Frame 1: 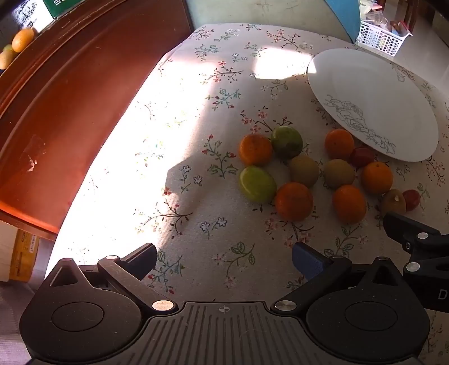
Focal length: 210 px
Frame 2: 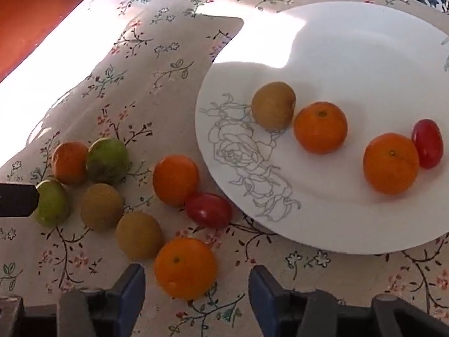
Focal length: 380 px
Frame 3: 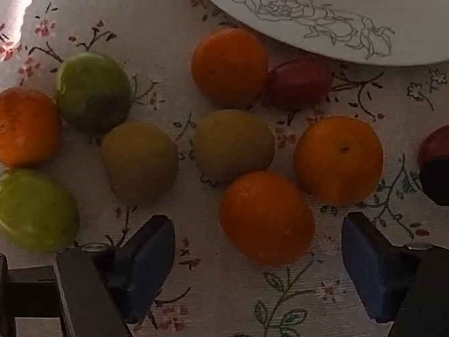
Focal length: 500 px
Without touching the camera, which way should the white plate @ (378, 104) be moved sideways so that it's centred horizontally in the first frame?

Left.

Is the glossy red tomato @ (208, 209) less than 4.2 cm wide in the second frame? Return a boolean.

True

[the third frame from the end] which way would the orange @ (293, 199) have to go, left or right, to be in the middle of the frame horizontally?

Left.

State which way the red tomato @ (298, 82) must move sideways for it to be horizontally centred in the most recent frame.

Left.

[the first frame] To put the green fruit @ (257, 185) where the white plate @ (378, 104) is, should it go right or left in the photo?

Right.

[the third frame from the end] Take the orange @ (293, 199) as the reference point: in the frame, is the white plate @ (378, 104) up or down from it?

Up.

